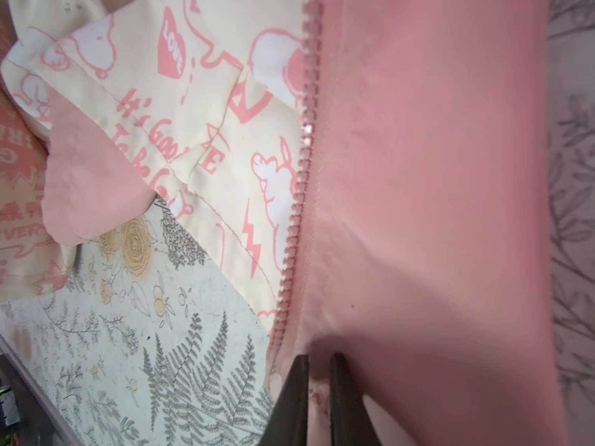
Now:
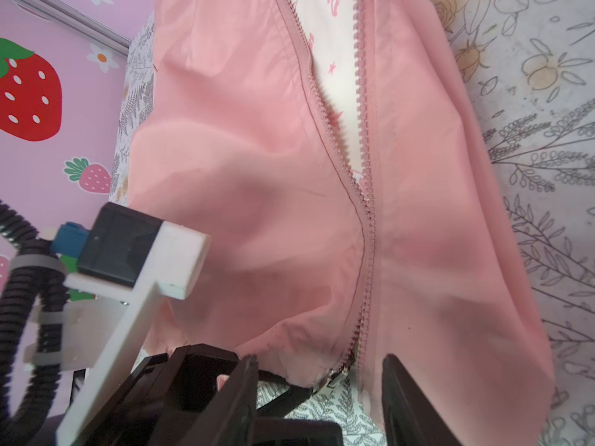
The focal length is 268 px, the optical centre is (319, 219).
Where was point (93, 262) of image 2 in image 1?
moved
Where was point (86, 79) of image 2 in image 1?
out of view
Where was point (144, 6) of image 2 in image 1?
out of view
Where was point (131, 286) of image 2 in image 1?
moved
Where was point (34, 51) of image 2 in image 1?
out of view
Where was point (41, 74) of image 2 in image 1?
out of view
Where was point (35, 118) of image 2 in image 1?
out of view
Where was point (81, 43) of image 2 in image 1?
out of view
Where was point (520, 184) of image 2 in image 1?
out of view
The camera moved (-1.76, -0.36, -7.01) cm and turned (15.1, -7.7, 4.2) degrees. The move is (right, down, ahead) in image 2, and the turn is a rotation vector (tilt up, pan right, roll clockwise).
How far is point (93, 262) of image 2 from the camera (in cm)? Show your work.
Same point in image 1: it moved, so can't triangulate
Estimated depth: about 10.8 cm
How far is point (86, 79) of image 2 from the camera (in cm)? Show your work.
Same point in image 1: out of view, so can't triangulate
Estimated depth: about 63.2 cm
